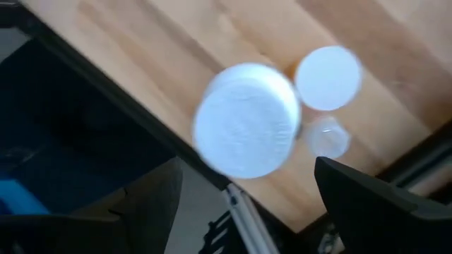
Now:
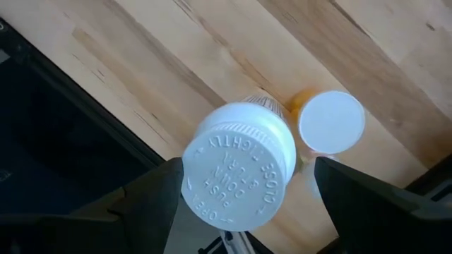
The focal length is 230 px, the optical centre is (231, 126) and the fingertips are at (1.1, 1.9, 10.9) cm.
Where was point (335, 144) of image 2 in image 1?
[333, 100]
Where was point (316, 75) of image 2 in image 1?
[315, 37]
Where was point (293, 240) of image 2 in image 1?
[295, 205]
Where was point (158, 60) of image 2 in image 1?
[161, 28]
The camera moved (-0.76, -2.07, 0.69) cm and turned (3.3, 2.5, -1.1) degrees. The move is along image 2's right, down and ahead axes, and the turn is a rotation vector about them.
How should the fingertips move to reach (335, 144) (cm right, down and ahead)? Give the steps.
Same point in image 1: (333, 100)
Lens distortion: small
Without the rotation = (333, 100) rotated by (-3.3, -2.5, 1.1) degrees = (321, 116)
Disparity in y = 116 - 144 = -28 px
Pixels from centre = 116 - 126 = -10 px
Depth = (focal length * move down - pixels from centre * move ahead) / disparity = (230 * (-2.07) - (-10) * 0.69) / (-28) = (-476.1 - (-6.9)) / (-28) = -469.2 / (-28) = 16.8 cm
Right of the camera = (x - centre x) * depth / focal length = (335 - 231) * 16.8 / 230 = 7.6 cm
Down from the camera = (y - centre y) * depth / focal length = (144 - 126) * 16.8 / 230 = 1.3 cm
Offset = (right, down, depth) - fingertips = (7.6, 1.3, 16.8) - (1.1, 1.9, 10.9) = (6.5, -0.6, 5.9) cm
Between the fingers? no
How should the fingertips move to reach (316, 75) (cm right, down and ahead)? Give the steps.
Same point in image 1: (315, 37)
Lens distortion: small
Without the rotation = (315, 37) rotated by (-3.3, -2.5, 1.1) degrees = (304, 55)
Disparity in y = 55 - 75 = -20 px
Pixels from centre = 55 - 126 = -71 px
Depth = (focal length * move down - pixels from centre * move ahead) / disparity = (230 * (-2.07) - (-71) * 0.69) / (-20) = (-476.1 - (-48.99)) / (-20) = -427.11 / (-20) = 21.4 cm
Right of the camera = (x - centre x) * depth / focal length = (316 - 231) * 21.4 / 230 = 7.9 cm
Down from the camera = (y - centre y) * depth / focal length = (75 - 126) * 21.4 / 230 = -4.7 cm
Offset = (right, down, depth) - fingertips = (7.9, -4.7, 21.4) - (1.1, 1.9, 10.9) = (6.8, -6.6, 10.5) cm
Between the fingers? no
